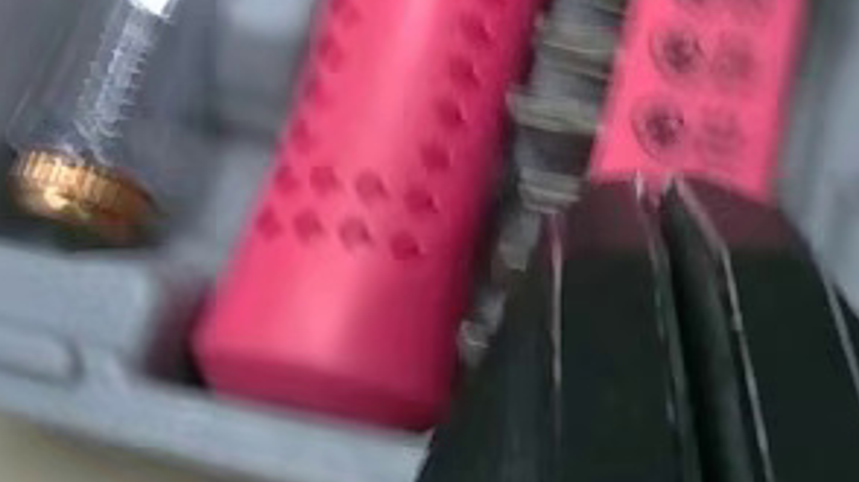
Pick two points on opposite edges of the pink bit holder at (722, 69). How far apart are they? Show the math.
Actual span ≈ 1.6 cm
Edges: (617, 51), (790, 82)
Span in the image = sqrt((790 - 617)^2 + (82 - 51)^2) = 176 px
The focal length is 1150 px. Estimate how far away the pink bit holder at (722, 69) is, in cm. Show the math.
Distance from the camera = focal length * actual span / span in the image = 1150 * 1.6 / 176 = 10.5 cm
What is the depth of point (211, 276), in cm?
10.9
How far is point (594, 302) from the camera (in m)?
0.076
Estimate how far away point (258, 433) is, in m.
0.098
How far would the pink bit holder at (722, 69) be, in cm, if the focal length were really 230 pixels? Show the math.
Distance from the camera = focal length * actual span / span in the image = 230 * 1.6 / 176 = 2.1 cm
